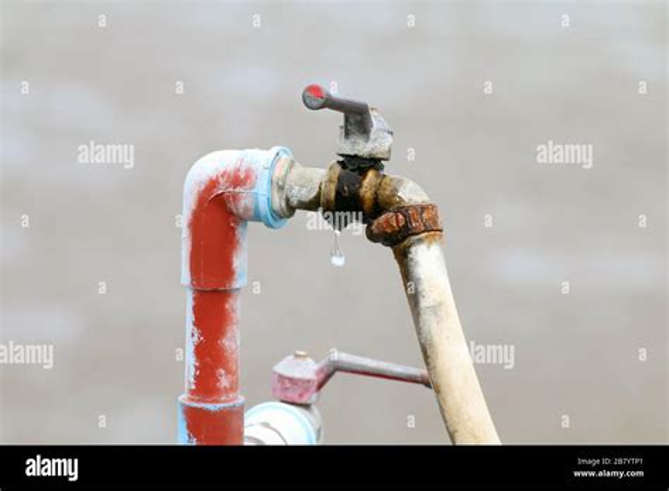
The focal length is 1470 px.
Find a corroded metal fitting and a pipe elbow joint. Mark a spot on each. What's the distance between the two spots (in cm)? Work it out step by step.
Corroded metal fitting: pixel (404, 223), depth ≈ 61.3 cm
Pipe elbow joint: pixel (225, 213), depth ≈ 64.6 cm
Offset across the image ≈ 7.7 cm
Depth offset = 64.6 − 61.3 = 3.3 cm
Straight-line distance = √(offset across the image² + depth offset²) = √(7.7² + 3.3²) = 8.4 cm
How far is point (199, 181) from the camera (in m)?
0.647
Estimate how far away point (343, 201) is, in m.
0.629
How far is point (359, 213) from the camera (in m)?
0.636
